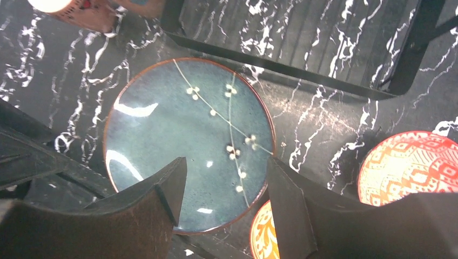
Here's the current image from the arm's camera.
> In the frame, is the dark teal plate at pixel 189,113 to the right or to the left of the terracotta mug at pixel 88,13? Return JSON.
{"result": "right"}
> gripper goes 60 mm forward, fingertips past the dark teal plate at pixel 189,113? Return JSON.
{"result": false}
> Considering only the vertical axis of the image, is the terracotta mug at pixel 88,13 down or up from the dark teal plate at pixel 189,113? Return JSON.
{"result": "up"}
